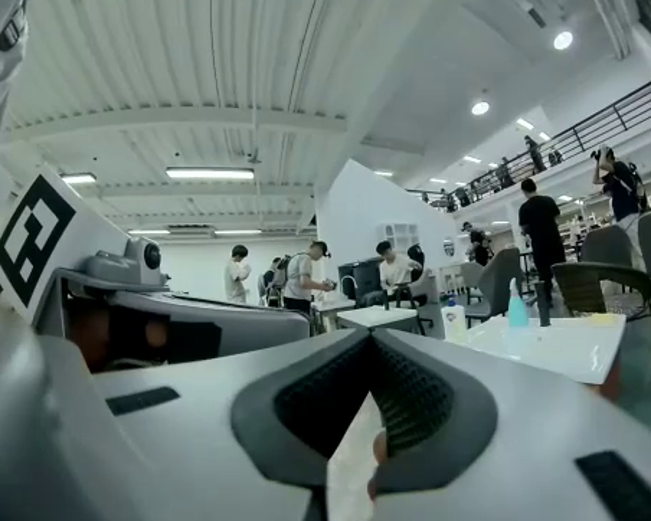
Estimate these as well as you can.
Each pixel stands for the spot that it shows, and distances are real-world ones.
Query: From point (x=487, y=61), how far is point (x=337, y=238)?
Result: 555cm.
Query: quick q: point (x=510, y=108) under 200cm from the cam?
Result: No.
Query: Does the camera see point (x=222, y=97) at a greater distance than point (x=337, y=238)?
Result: No.
